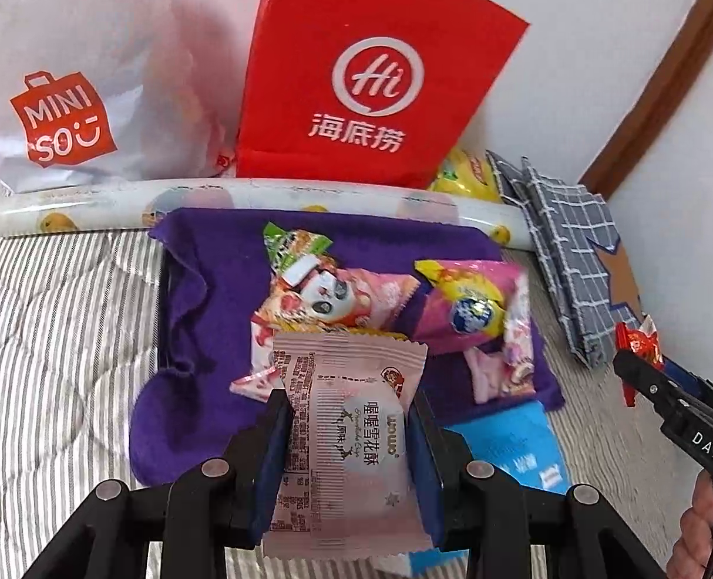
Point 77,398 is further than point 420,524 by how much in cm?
About 10.2 centimeters
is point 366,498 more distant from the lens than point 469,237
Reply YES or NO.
NO
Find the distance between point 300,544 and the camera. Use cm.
About 8.6 centimeters
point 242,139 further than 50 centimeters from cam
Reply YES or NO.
NO
